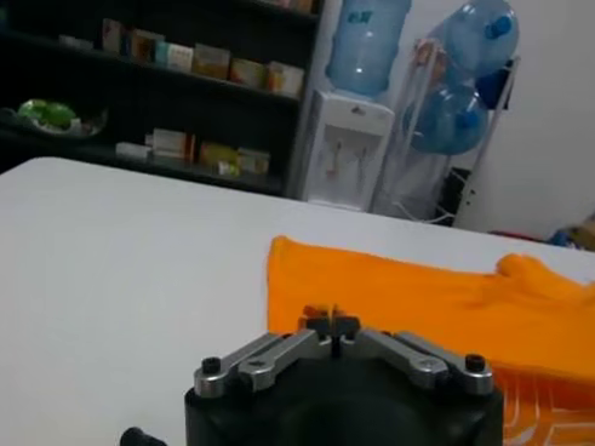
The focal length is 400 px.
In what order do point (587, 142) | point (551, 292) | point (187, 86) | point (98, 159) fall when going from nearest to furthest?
1. point (551, 292)
2. point (98, 159)
3. point (187, 86)
4. point (587, 142)

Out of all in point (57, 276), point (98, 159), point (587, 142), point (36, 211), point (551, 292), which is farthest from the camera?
point (587, 142)

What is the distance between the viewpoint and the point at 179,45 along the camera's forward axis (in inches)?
68.84

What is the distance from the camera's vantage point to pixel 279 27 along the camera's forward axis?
174.3 cm

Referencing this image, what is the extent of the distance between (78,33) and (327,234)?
5.646 ft

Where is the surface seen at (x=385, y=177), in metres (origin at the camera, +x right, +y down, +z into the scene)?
(0.444, -0.226, 1.994)

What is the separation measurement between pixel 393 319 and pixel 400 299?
0.042m

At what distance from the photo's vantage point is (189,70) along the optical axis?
5.462 feet

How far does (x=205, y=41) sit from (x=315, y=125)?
0.649 meters

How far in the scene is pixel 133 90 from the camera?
1771mm

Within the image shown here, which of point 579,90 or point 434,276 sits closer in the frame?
point 434,276

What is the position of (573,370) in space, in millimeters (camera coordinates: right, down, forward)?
(260, 138, 364)

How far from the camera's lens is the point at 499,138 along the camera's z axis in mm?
1967

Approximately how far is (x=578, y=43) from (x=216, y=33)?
5.403 ft

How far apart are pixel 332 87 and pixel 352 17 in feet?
0.875

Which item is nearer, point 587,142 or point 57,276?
point 57,276

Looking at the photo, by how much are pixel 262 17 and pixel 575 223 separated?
1.960 metres

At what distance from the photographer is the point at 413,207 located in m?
2.063

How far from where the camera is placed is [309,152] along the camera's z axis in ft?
5.238

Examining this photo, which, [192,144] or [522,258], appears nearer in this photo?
[522,258]

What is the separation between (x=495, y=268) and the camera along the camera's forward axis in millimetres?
559

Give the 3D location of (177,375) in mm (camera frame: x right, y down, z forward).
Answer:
(-83, 105, 276)

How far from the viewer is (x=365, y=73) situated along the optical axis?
1.547 m
